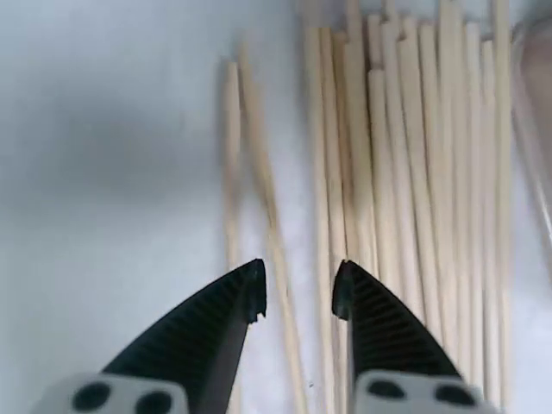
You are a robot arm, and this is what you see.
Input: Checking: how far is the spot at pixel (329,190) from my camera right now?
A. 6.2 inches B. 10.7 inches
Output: A.
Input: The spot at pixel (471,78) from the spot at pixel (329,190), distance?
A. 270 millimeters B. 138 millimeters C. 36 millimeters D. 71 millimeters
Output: D.
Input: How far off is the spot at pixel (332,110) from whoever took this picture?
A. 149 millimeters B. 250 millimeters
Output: A.
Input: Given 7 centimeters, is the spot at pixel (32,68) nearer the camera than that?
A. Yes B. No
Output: B.
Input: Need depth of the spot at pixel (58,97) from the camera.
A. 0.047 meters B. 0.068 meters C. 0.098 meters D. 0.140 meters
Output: D.
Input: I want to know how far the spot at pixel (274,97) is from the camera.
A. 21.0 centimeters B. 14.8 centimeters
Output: B.
